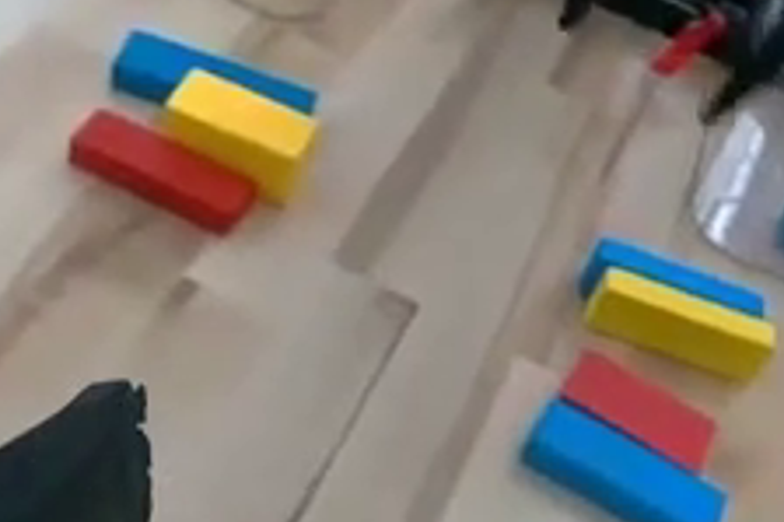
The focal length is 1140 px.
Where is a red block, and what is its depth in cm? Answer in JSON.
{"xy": [117, 148], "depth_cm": 47.1}
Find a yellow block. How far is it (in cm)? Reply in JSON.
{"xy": [645, 313], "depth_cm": 47.8}
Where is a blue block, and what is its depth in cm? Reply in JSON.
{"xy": [575, 450], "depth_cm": 42.4}
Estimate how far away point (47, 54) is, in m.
0.518
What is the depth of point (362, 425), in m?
0.425
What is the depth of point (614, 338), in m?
0.489
